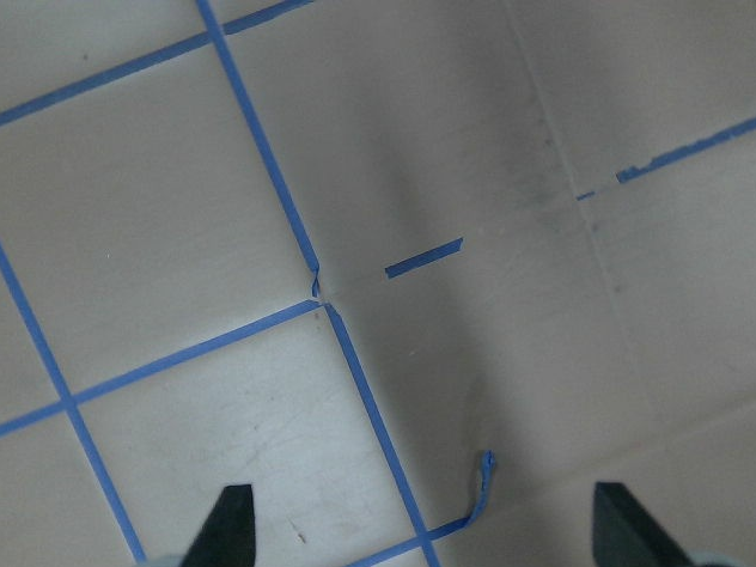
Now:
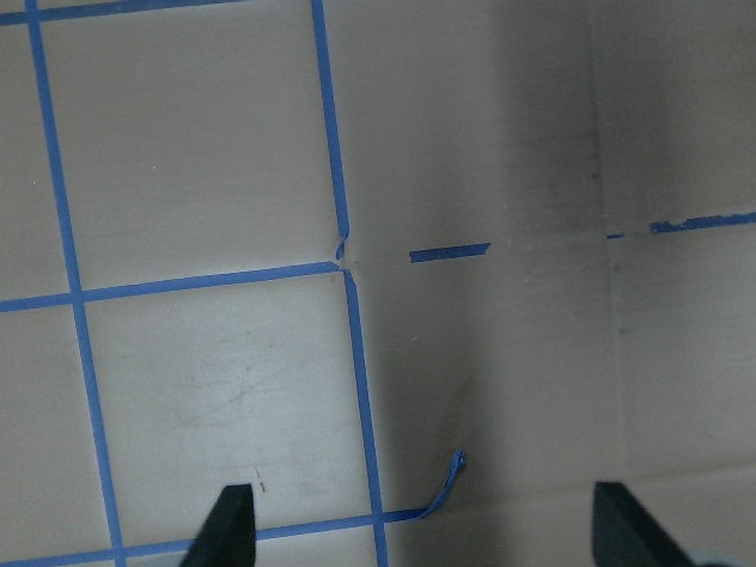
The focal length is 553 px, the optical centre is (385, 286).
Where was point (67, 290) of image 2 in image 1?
[57, 398]
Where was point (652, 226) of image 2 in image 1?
[619, 176]
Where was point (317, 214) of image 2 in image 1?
[282, 256]
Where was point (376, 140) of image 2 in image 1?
[320, 167]
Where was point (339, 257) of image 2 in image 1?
[316, 293]
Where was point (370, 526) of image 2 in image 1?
[418, 549]
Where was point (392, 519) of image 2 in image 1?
[439, 536]
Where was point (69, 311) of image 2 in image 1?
[65, 418]
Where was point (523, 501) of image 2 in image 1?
[564, 483]
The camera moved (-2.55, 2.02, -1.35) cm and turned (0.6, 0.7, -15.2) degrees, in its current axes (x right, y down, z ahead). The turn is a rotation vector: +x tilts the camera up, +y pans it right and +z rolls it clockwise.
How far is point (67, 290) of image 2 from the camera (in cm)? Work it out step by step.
Match in image 1: (57, 398)
Lens distortion: small
With the camera's turn undone = (57, 398) rotated by (-0.6, -0.7, 15.2) degrees = (29, 313)
Parallax in x = 29 − 67 = -38 px
Pixels from centre = 29 − 385 = -356 px
Depth = (focal length × move right − pixels from centre × move ahead) / parallax = (553 × (-2.55) − (-356) × (-1.35)) / (-38) = (-1410.15 − 480.6) / (-38) = -1890.75 / (-38) = 49.8 cm
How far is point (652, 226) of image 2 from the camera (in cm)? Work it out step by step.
Match in image 1: (619, 176)
Lens distortion: small
With the camera's turn undone = (619, 176) rotated by (-0.6, -0.7, 15.2) degrees = (631, 246)
Parallax in x = 631 − 652 = -21 px
Pixels from centre = 631 − 385 = 246 px
Depth = (focal length × move right − pixels from centre × move ahead) / parallax = (553 × (-2.55) − 246 × (-1.35)) / (-21) = (-1410.15 − (-332.1)) / (-21) = -1078.05 / (-21) = 51.3 cm
